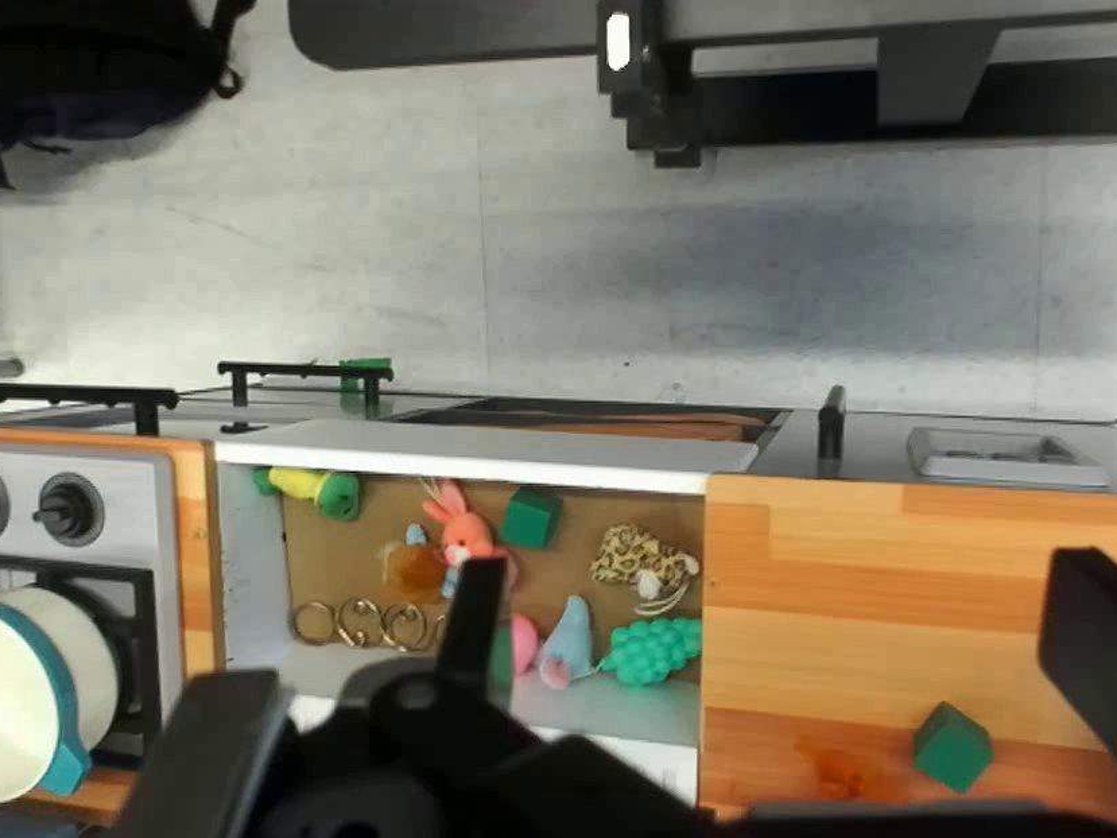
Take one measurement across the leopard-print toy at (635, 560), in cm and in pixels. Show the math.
True span ~ 6.4 cm
Opposite edges: (601, 546), (686, 583)
Span in pixels = sqrt((686 - 601)**2 + (583 - 546)**2) = 93 px
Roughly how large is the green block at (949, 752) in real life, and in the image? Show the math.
True span ~ 3.6 cm
Opposite edges: (932, 776), (973, 721)
Span in pixels = sqrt((973 - 932)**2 + (776 - 721)**2) = 69 px
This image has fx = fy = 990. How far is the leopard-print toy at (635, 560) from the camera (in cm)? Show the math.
Distance = focal length * true span / span in pixels = 990 * 6.4 / 93 = 68.1 cm
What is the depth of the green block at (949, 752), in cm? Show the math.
Distance = focal length * true span / span in pixels = 990 * 3.6 / 69 = 51.7 cm
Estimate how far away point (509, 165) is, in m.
1.134
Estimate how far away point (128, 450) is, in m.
0.643
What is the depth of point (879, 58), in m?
0.708
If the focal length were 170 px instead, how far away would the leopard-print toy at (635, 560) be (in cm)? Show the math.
Distance = focal length * true span / span in pixels = 170 * 6.4 / 93 = 11.7 cm
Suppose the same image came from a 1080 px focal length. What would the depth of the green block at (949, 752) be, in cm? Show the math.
Distance = focal length * true span / span in pixels = 1080 * 3.6 / 69 = 56.3 cm
